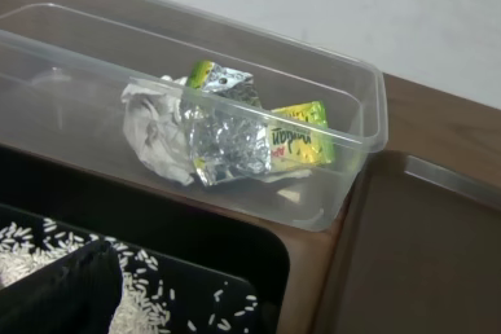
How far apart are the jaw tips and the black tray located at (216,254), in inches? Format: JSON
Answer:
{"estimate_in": 7.6}
